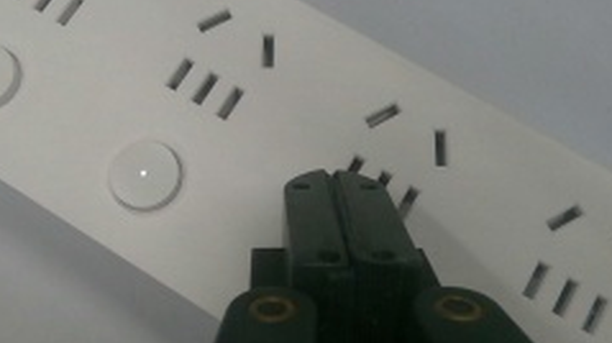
If this photo were printed on thin paper and viewed from the printed side, on which side would the white power strip be: left or right?
A. left B. right
A
Picture a shutter sliding up over the image from the bottom. Which gets covered first: the round white button @ (147, 167) or the white power strip?
A. the round white button B. the white power strip
A
